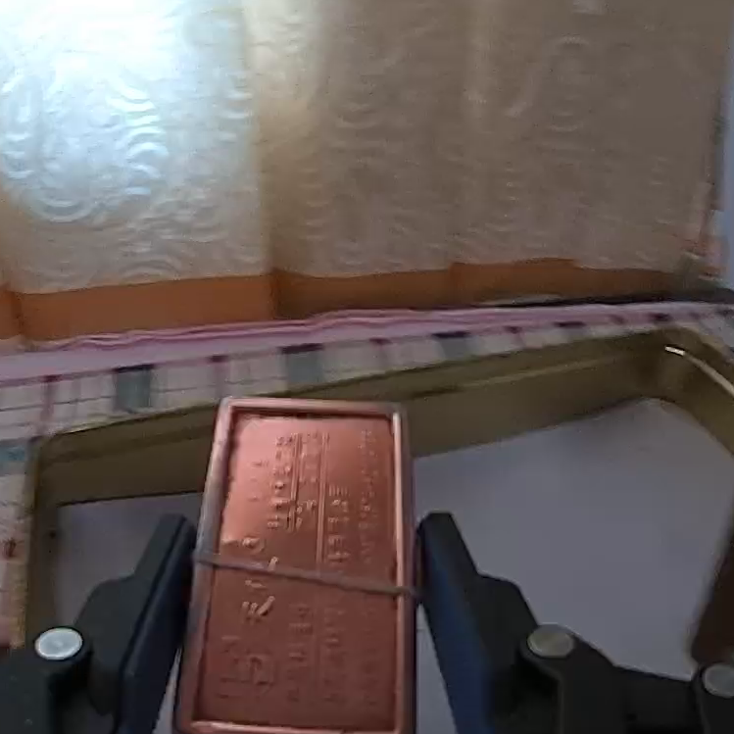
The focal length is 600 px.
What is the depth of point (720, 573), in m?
0.141
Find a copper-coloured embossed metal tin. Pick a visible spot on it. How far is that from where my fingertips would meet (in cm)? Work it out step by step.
Where the fingertips would meet: at (304, 535), depth ~ 13.1 cm
Copper-coloured embossed metal tin: at (298, 660), depth ~ 9.6 cm
Ahead = object depth - fingertip depth = 9.6 - 13.1 = -3.5 cm
Right of the fingertips ~ -0.1 cm
Down from the fingertips ~ 1.4 cm
Distance = sqrt(ahead**2 + right**2 + down**2) = sqrt((-3.5)**2 + (-0.1)**2 + 1.4**2) = 3.8 cm
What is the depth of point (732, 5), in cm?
26.0
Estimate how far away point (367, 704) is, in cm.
9.1
